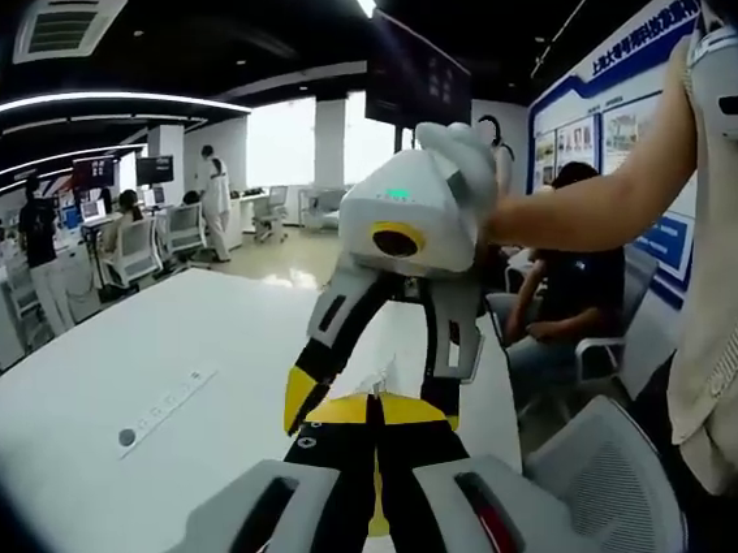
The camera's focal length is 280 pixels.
range to the surface at (587, 355):
30.1 inches.
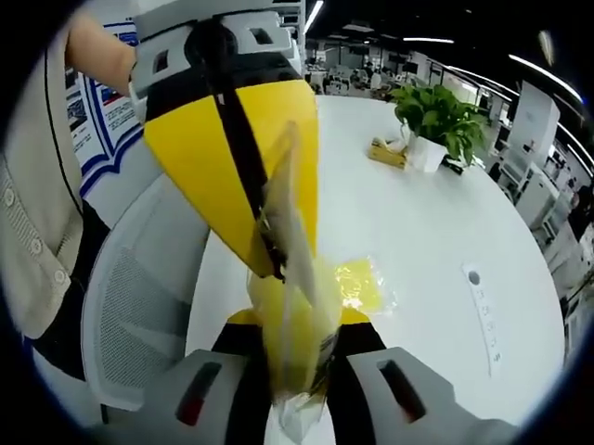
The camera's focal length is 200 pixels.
range to the surface at (362, 91):
177.1 inches.
